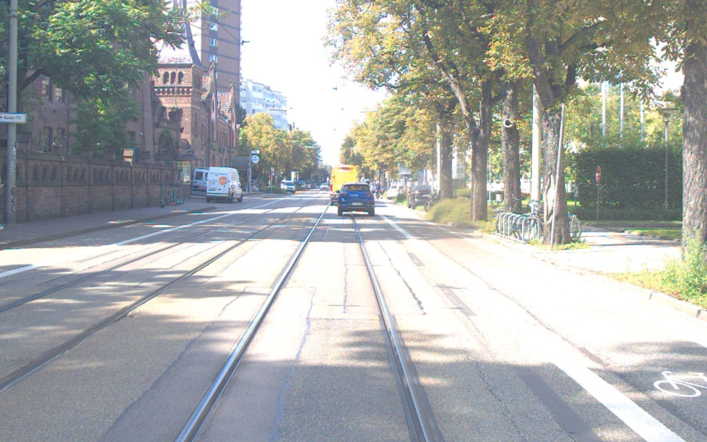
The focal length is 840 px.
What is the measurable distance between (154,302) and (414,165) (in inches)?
2072

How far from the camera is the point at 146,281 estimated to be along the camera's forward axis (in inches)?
507

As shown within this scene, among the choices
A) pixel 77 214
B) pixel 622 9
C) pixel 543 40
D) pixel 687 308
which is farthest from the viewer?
pixel 77 214

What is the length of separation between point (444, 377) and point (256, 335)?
2.53 meters

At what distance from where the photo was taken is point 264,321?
9.63 metres

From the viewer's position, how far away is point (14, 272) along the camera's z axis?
14.2 metres

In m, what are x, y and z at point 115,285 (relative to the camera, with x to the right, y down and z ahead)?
(-3.45, 0.88, 12.31)

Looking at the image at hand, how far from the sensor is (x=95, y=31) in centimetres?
3465

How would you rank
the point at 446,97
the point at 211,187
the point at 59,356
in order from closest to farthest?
1. the point at 59,356
2. the point at 446,97
3. the point at 211,187

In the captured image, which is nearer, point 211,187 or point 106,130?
point 106,130

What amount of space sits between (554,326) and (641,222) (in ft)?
81.4

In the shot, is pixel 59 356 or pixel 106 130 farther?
pixel 106 130

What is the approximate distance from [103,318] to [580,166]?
2920 centimetres

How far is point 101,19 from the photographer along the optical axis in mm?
32983

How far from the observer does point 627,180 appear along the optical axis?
35464 mm

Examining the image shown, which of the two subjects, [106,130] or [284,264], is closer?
[284,264]

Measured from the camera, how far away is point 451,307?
10.4 meters

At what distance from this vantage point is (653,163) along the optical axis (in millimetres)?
34974

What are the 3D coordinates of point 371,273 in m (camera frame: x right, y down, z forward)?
(0.32, 0.86, 14.76)

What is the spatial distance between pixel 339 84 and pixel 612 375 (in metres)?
36.0

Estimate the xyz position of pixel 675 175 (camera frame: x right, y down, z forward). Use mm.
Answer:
(13496, -1822, 35366)

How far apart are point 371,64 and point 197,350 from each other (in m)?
29.9

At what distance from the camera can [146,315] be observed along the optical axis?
957 cm
